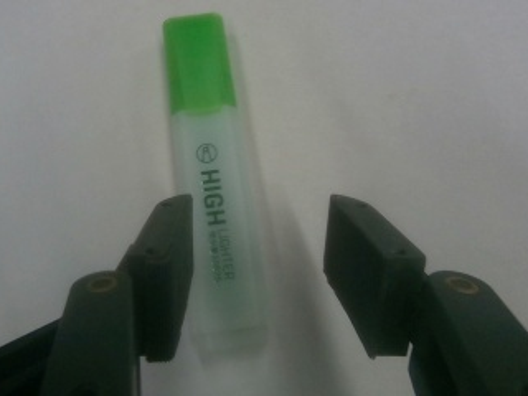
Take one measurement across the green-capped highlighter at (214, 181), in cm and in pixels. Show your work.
Actual span: about 2.6 cm
Endpoints: (178, 185), (248, 178)
Span in the image = sqrt((248 - 178)^2 + (185 - 178)^2) = 70 px
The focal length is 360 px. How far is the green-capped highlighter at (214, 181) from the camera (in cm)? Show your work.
Distance from the camera = focal length * actual span / span in the image = 360 * 2.6 / 70 = 13.4 cm
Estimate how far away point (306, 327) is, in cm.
12.6
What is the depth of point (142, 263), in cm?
6.9
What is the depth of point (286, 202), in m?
0.136
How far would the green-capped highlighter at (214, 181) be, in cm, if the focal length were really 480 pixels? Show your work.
Distance from the camera = focal length * actual span / span in the image = 480 * 2.6 / 70 = 17.8 cm
